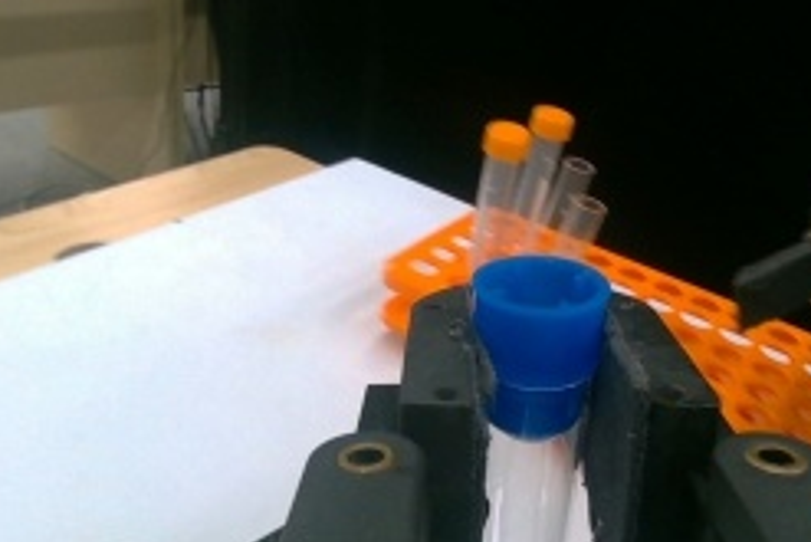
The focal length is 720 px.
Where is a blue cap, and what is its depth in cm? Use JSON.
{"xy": [533, 362], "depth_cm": 9.6}
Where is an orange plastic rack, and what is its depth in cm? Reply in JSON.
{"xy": [783, 379], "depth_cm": 35.8}
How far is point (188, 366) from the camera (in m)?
0.359
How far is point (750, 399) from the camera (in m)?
0.338
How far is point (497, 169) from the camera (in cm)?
34.4
